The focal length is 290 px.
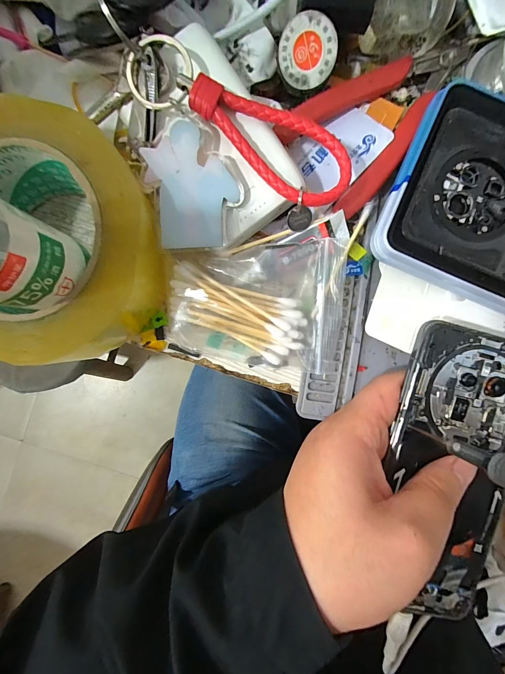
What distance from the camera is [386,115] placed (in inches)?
6.70

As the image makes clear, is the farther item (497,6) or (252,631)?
(497,6)

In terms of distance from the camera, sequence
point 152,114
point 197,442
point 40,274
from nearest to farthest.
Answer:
point 40,274 → point 152,114 → point 197,442

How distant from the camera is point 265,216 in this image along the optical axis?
15.5cm

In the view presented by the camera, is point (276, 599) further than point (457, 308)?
No

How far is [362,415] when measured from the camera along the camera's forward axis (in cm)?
14.5

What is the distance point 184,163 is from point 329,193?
74mm

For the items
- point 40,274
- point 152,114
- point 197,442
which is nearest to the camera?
point 40,274

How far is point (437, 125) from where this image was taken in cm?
15.0

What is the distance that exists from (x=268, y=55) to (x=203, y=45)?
0.036m

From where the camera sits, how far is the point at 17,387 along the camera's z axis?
59.8 centimetres

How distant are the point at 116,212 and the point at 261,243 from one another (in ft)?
0.245

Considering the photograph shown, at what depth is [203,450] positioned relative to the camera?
38.8 cm

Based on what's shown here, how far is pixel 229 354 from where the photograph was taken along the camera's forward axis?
18.0 cm

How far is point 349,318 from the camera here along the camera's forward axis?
0.570 feet

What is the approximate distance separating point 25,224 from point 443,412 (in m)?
0.205

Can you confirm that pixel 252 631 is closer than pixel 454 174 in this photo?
Yes

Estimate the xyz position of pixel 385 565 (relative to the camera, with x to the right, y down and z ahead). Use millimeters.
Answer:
(51, 88, 112)

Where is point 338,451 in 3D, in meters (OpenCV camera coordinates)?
(0.040, 0.053, 0.135)

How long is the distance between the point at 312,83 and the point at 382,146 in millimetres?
51

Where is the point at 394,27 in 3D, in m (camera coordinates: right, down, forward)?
(0.073, -0.158, 0.149)

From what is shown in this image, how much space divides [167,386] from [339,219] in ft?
2.680

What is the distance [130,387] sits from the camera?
2.904ft
